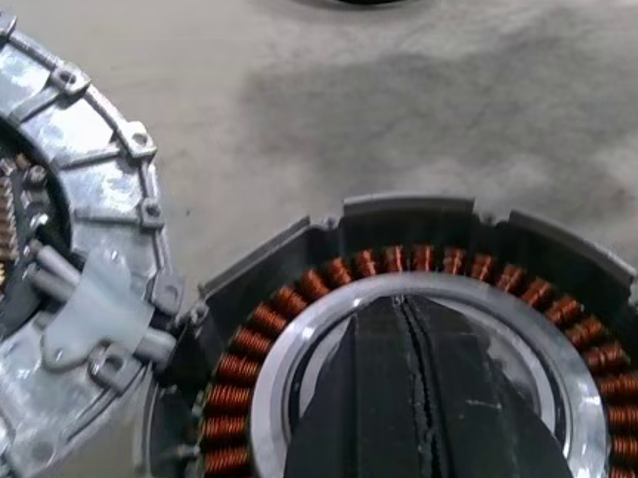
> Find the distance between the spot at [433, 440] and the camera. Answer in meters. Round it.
0.06
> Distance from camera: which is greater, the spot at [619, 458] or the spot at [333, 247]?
spot at [333, 247]
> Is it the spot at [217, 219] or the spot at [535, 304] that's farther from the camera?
spot at [217, 219]
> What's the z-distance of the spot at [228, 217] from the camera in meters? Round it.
0.17
